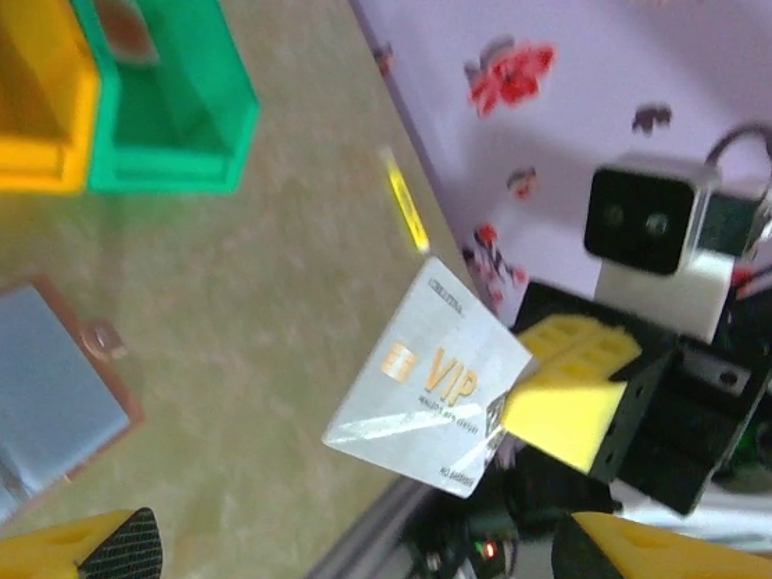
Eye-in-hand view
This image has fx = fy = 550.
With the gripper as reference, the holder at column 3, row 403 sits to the left.
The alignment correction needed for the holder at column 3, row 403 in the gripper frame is 178mm to the left and 91mm down.
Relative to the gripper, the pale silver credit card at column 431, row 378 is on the right.
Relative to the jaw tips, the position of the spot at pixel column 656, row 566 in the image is lower.
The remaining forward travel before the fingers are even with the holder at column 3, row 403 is 148mm.
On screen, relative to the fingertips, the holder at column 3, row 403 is higher.
